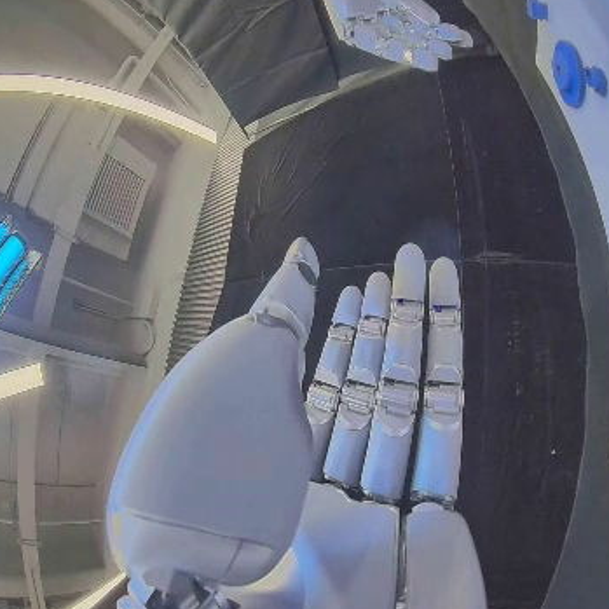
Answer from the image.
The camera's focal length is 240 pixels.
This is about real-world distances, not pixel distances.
Distance (the point at [224, 281], the point at [163, 339]): 74.0 cm.
sensor-to-point at [191, 335] distance: 129.6 cm.
nearest pick (the point at [442, 189], the point at [110, 360]): The point at [442, 189].
the point at [163, 339] vs the point at [478, 388] closest: The point at [478, 388].
the point at [273, 205] to the point at [442, 189] dist: 74.1 cm.
direct distance the point at [478, 388]–the point at [191, 335]: 137.7 cm.
